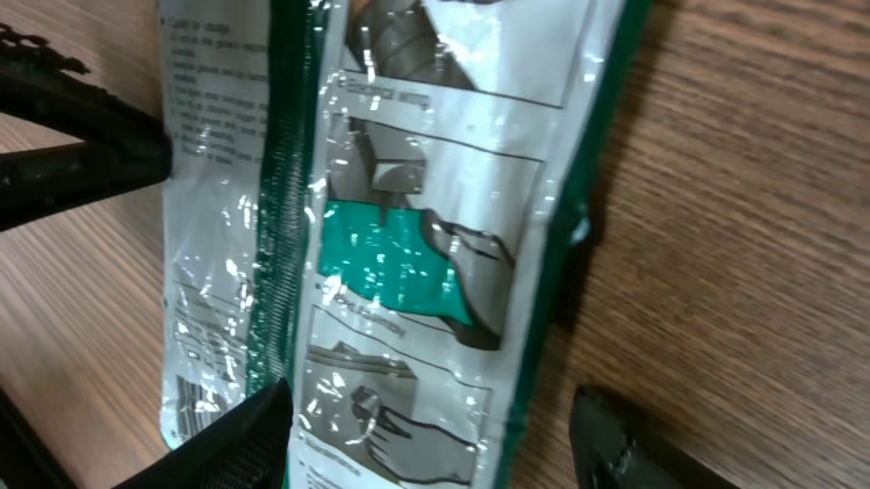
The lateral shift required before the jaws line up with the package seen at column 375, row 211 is 0.5 inches to the left.
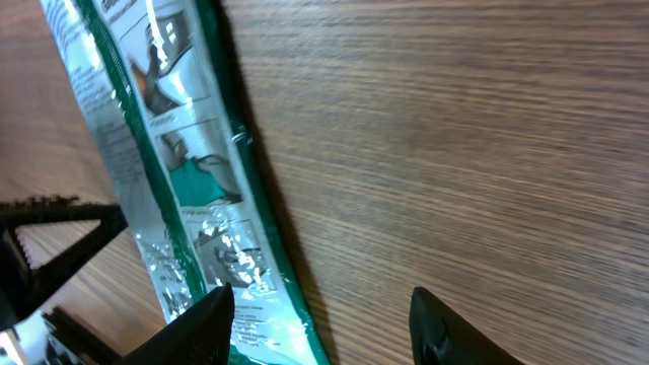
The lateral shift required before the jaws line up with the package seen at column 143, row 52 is 3.3 inches to the left.
